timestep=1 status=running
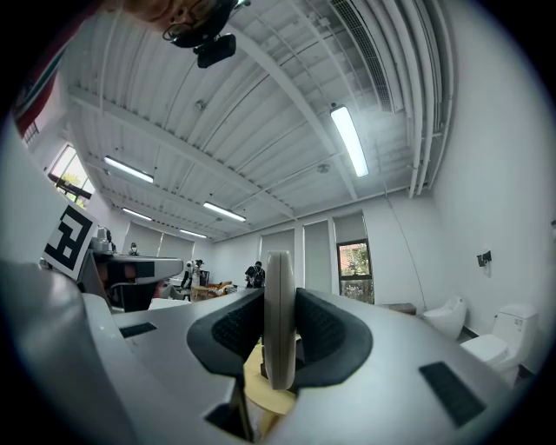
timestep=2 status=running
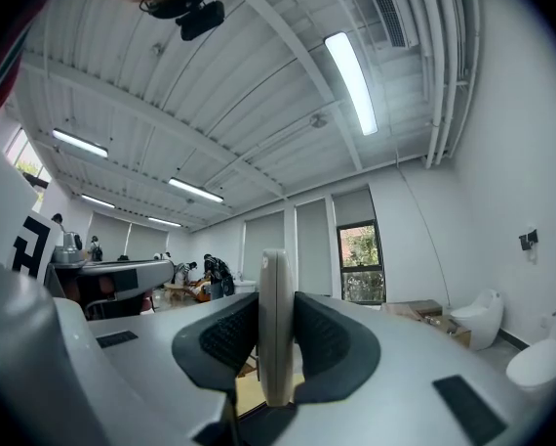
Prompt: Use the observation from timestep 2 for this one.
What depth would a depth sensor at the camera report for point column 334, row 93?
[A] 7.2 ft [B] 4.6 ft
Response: B

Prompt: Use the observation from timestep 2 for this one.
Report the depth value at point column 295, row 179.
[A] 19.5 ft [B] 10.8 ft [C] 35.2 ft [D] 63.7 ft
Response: B

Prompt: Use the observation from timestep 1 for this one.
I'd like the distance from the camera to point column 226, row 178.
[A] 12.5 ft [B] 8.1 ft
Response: B

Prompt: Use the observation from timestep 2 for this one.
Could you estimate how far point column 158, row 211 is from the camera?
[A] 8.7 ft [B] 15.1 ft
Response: B

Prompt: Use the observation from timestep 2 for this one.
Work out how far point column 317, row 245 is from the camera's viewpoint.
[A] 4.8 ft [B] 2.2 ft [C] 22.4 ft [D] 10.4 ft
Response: D

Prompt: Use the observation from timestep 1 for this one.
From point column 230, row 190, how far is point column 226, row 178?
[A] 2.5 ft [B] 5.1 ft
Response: A

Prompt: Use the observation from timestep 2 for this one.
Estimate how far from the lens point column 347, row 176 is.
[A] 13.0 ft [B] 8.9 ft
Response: B

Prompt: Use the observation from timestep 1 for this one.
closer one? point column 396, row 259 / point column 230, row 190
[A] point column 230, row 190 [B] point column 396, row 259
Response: B

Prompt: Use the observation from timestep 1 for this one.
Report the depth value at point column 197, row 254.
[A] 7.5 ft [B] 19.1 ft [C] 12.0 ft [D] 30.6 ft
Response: B

